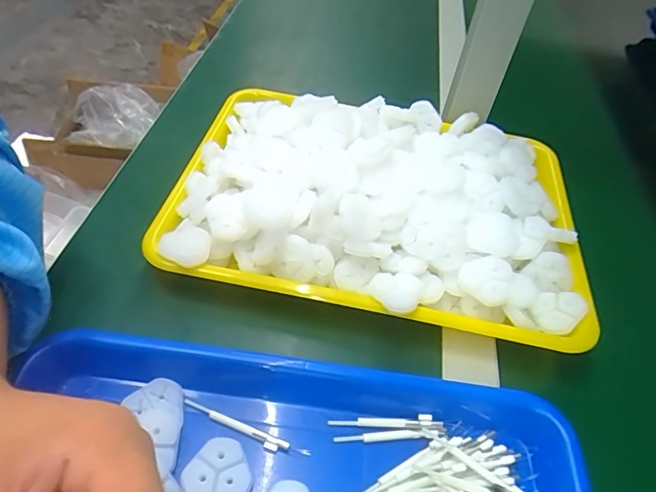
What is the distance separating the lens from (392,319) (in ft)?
1.155

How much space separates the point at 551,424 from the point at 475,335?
0.078m

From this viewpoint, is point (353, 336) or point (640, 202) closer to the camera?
point (353, 336)

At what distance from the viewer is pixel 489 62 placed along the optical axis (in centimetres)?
64.5

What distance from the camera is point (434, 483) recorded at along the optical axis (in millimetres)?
265

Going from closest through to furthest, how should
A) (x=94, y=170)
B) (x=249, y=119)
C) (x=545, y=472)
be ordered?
(x=545, y=472), (x=249, y=119), (x=94, y=170)

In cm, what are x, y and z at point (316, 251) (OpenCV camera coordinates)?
(-0.9, 0.4, 35.2)

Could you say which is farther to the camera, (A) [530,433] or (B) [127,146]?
(B) [127,146]

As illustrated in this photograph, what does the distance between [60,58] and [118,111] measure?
117.0cm

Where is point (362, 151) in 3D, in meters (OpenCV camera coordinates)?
(0.028, -0.077, 0.390)

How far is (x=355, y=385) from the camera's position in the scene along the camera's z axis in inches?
11.78

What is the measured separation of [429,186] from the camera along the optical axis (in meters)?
0.373

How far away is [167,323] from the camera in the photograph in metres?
0.348

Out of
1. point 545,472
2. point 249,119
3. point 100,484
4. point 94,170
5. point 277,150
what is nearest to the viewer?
point 100,484

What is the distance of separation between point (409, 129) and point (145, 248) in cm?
24.8

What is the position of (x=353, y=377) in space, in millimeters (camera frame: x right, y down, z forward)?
(16, 82, 297)

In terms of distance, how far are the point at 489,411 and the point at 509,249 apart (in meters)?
0.116

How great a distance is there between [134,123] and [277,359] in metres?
0.645

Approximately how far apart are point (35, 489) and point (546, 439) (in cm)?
26.9

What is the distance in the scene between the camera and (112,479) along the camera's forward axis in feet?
0.499

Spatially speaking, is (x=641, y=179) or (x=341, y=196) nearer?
(x=341, y=196)

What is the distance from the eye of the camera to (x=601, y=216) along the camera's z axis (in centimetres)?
95.8

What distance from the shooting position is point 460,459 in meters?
0.272
